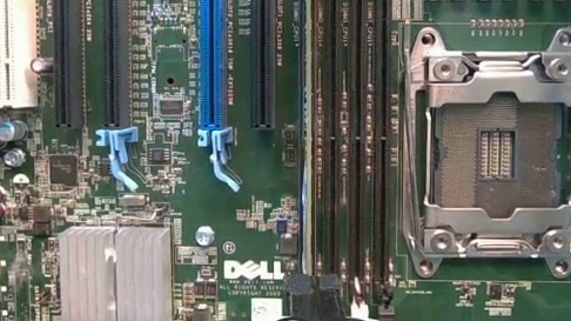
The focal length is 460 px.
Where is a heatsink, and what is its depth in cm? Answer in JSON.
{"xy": [116, 271], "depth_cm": 19.3}
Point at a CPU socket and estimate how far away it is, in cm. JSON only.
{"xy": [502, 185], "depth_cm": 19.1}
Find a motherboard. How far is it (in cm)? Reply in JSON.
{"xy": [260, 51], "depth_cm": 19.0}
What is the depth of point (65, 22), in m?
0.190
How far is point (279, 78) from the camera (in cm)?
19.6
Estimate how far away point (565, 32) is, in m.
0.190
